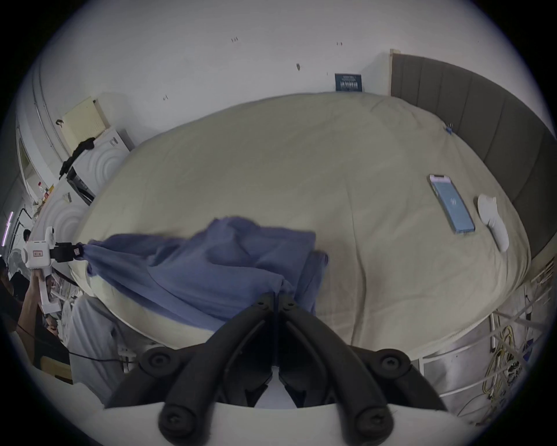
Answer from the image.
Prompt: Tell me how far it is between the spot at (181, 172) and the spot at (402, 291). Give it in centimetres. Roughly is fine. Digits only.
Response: 56

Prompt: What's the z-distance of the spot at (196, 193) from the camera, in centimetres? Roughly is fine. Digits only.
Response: 34

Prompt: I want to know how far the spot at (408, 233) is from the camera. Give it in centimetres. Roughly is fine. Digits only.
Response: 19

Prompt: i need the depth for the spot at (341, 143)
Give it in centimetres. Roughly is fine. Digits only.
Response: 35

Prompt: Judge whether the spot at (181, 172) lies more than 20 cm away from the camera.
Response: yes

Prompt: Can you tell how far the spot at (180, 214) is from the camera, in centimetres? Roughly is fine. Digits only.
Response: 31

